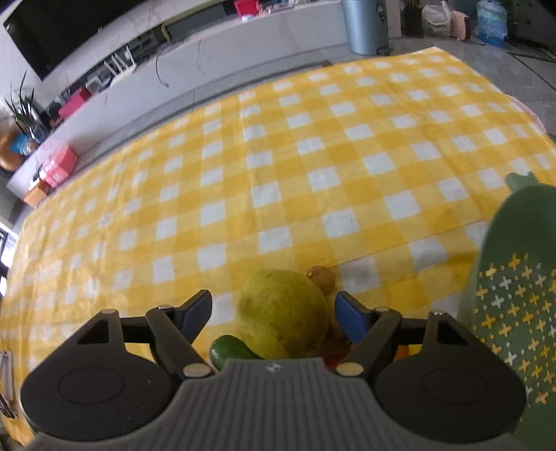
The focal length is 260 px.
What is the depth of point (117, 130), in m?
1.49
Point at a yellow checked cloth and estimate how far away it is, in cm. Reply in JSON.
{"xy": [371, 169], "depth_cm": 25.3}
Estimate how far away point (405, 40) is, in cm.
120.9
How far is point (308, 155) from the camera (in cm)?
28.5
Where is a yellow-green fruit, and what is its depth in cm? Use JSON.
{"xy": [282, 312], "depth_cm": 14.4}
